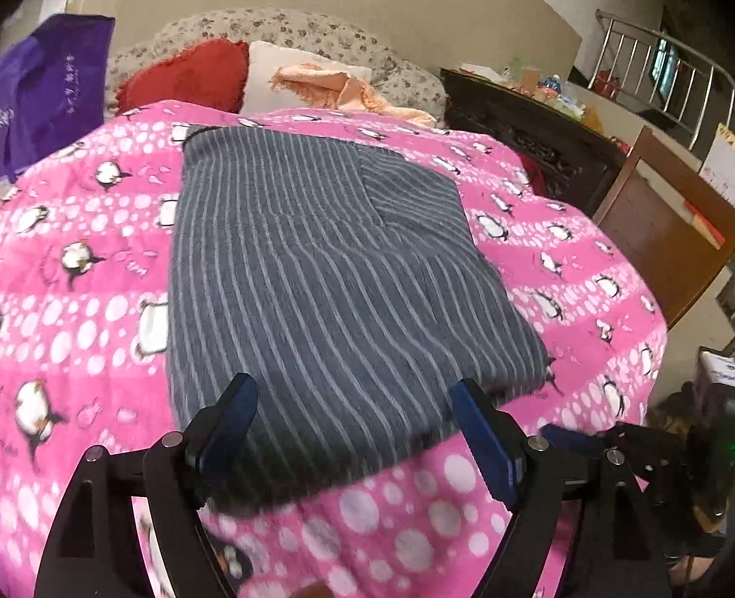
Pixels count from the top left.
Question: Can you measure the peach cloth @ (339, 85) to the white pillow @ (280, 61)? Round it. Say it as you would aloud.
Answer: twenty-one centimetres

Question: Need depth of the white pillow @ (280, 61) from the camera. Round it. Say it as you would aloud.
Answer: sixty-three centimetres

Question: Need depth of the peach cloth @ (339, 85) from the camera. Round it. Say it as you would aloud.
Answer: sixty-four centimetres

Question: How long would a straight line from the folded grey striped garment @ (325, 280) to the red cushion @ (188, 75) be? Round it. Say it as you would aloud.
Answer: eighty-five centimetres

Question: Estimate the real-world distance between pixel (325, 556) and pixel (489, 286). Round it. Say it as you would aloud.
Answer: eighteen centimetres

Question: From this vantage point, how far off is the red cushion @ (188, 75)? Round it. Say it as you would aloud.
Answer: fifty-four centimetres

